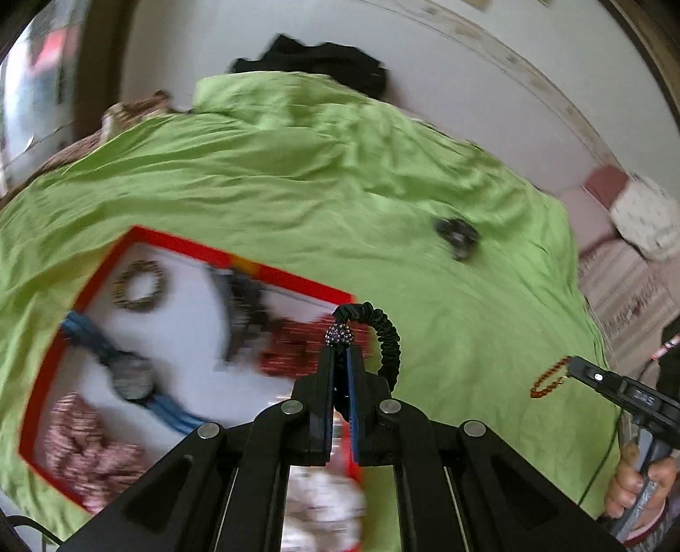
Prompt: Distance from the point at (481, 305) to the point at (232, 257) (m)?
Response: 0.397 m

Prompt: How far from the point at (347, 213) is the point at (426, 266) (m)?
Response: 0.161 m

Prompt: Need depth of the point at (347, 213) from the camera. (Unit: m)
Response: 0.456 m

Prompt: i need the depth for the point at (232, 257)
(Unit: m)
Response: 0.262 m

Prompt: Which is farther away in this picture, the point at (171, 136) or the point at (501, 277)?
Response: the point at (501, 277)

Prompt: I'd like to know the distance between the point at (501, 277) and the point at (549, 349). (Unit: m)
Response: 0.196 m

